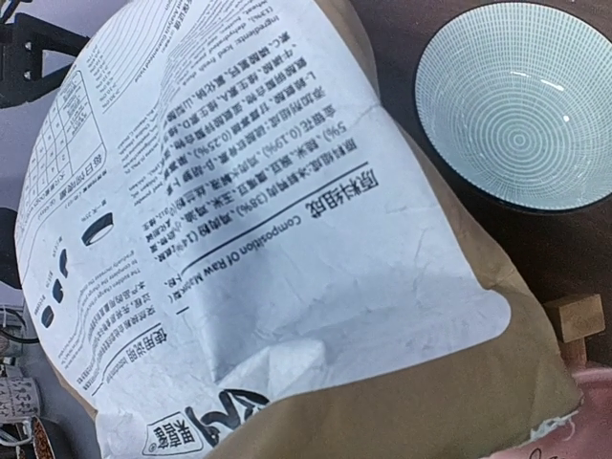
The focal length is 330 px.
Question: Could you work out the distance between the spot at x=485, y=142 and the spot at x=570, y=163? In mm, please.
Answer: approx. 47mm

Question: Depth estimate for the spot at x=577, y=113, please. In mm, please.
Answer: approx. 117mm

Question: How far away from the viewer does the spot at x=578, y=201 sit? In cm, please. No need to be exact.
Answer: approx. 10cm

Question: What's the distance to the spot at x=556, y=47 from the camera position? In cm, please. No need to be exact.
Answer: approx. 11cm

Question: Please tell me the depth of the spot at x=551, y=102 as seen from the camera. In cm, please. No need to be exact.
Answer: approx. 13cm

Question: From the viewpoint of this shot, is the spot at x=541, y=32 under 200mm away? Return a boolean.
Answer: true

